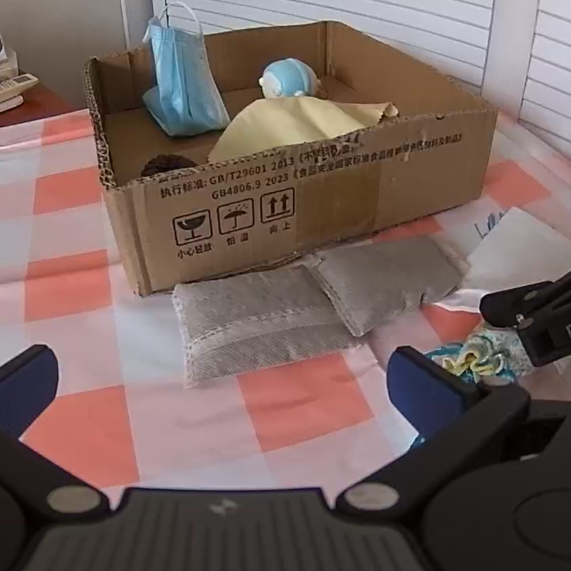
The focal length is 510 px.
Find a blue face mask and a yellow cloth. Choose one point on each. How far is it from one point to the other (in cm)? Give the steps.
Blue face mask: at (185, 100), depth ≈ 38.8 cm
Yellow cloth: at (264, 124), depth ≈ 37.7 cm
Gap across the image ≈ 6.4 cm
Depth gap = 38.8 - 37.7 = 1.1 cm
Total distance = √(gap across the image² + depth gap²) = √(6.4² + 1.1²) = 6.5 cm
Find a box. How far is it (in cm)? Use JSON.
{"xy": [260, 211], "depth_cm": 27.5}
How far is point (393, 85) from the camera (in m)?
0.41
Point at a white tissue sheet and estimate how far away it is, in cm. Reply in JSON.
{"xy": [521, 250], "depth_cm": 27.8}
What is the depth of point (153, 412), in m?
0.23
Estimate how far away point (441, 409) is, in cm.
10.0
